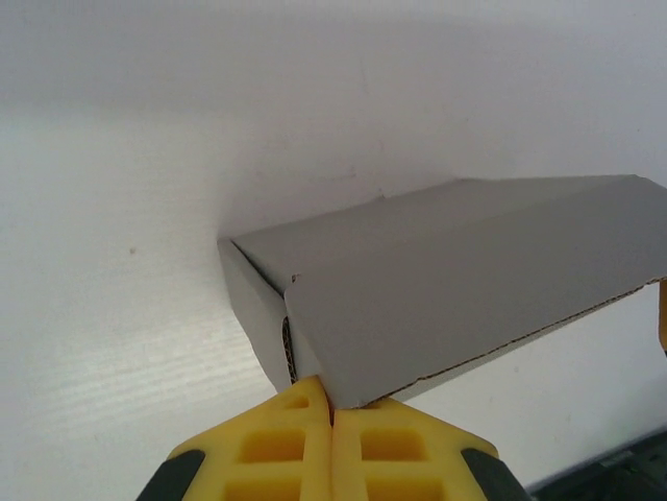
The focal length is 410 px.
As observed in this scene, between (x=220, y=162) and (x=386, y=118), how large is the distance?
9.0 cm

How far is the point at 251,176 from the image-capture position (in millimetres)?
194

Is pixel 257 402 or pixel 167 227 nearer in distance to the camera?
pixel 167 227

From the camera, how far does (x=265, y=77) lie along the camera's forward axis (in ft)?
0.61

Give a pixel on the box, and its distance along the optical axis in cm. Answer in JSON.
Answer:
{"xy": [469, 283], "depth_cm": 10.6}

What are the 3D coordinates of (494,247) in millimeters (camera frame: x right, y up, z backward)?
(48, 1, -119)

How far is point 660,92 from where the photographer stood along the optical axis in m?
0.30

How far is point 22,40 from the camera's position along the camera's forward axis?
0.15 m

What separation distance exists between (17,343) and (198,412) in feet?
0.29

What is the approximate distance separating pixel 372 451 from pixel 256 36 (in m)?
0.17

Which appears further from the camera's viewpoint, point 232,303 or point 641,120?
point 641,120

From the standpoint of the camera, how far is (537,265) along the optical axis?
112 mm

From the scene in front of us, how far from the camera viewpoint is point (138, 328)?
19.0cm

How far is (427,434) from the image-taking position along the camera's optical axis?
0.221ft

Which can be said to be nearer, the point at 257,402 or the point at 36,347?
the point at 36,347

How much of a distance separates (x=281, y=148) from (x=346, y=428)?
0.500 feet

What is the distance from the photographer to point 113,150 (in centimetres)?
16.9

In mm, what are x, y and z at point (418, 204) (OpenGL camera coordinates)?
(43, 23, -198)
